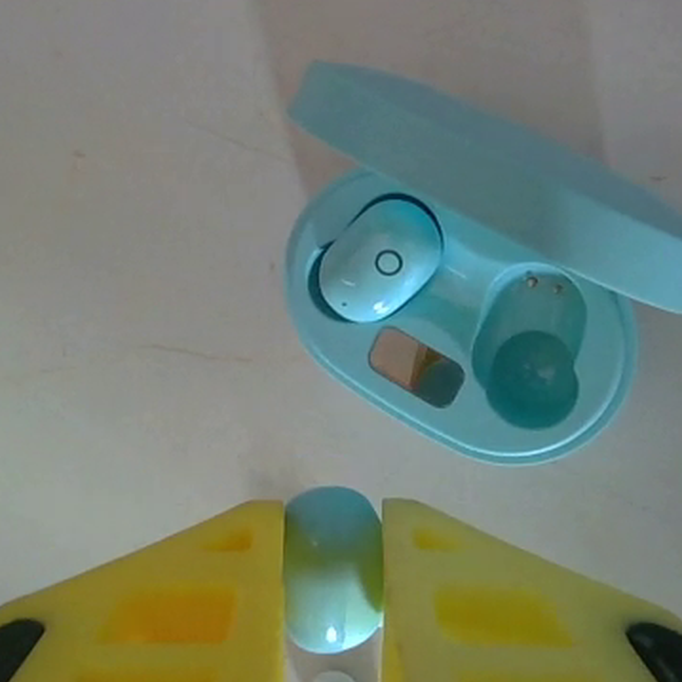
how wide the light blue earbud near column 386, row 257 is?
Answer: 1.5 centimetres
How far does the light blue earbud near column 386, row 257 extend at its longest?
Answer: 2.1 centimetres
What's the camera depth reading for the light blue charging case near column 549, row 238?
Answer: 7.8 centimetres
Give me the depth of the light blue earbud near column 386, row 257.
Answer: 11.3 centimetres
